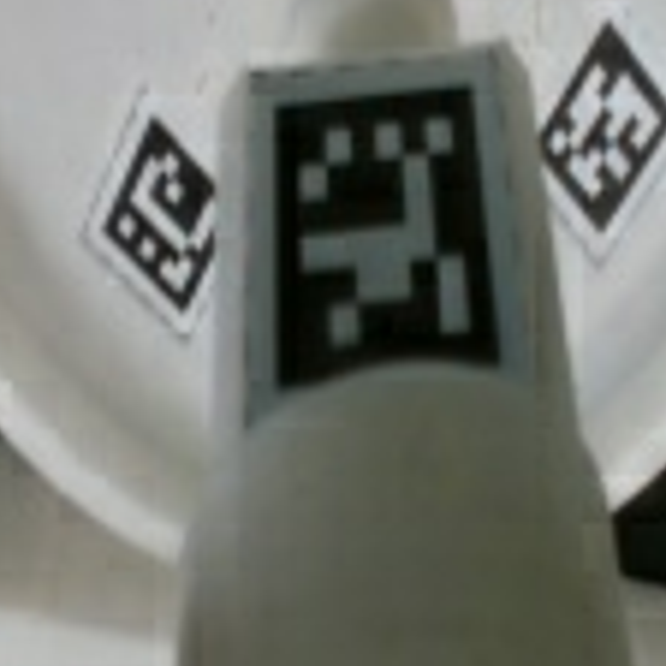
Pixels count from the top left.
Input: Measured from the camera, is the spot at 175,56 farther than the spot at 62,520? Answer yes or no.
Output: No
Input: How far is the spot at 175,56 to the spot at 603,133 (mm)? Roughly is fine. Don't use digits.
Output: Eighty-five millimetres
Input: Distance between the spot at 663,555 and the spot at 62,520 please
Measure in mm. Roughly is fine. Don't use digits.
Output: One hundred forty-three millimetres
